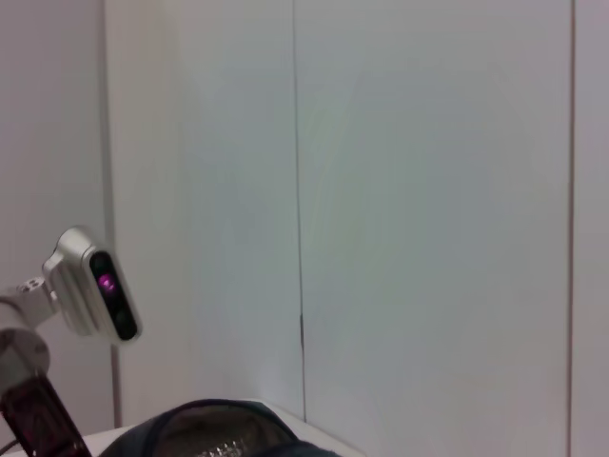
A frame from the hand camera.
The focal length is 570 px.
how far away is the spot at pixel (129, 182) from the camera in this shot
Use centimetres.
125.2 centimetres
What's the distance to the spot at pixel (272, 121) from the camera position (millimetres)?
783 millimetres
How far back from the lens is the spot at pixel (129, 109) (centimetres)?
121.6 centimetres
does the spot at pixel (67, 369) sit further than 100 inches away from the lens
no
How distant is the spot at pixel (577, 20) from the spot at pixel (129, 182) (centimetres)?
100.0 centimetres
